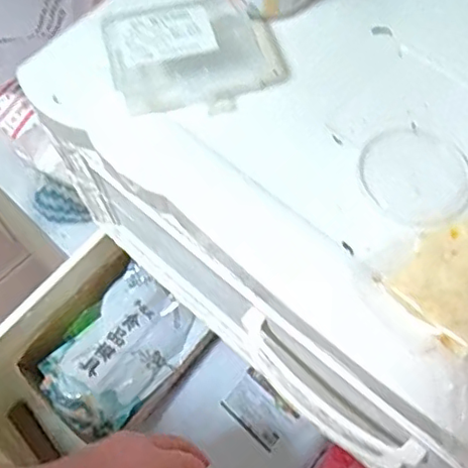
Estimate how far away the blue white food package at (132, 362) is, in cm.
60.2
